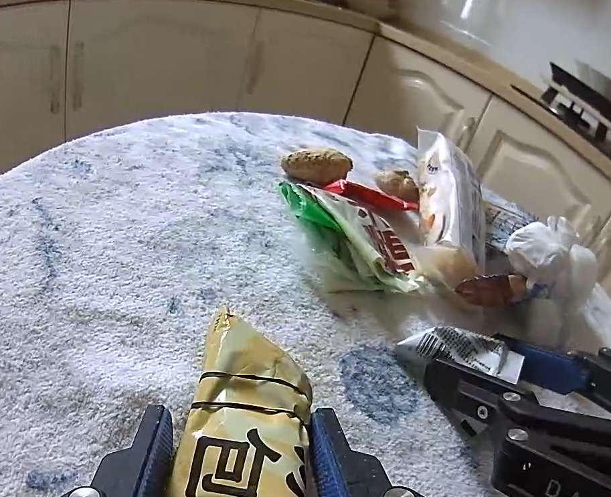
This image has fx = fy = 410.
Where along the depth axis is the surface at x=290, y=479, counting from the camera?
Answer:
95 mm
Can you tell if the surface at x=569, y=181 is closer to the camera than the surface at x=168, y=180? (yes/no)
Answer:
no
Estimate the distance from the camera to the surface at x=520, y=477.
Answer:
109 mm
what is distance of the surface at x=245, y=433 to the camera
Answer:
102 mm
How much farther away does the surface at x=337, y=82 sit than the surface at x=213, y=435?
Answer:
1000 mm
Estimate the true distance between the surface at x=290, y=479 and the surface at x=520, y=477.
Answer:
78 mm
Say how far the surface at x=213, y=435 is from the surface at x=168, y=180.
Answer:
182 mm
